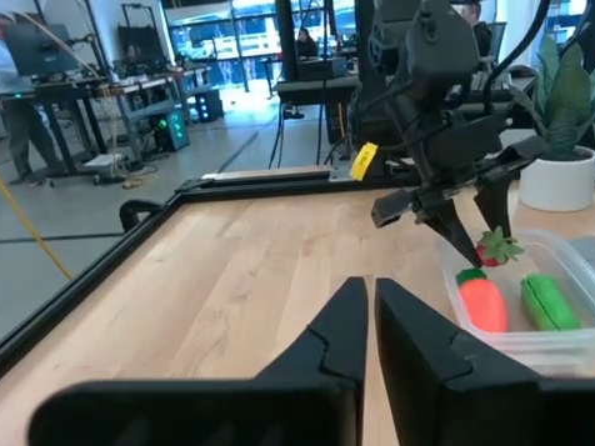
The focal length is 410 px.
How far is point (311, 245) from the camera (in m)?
0.56
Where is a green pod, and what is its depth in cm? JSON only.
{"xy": [548, 307], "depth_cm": 34.0}
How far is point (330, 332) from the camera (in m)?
0.07
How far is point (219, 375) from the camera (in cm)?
35.0
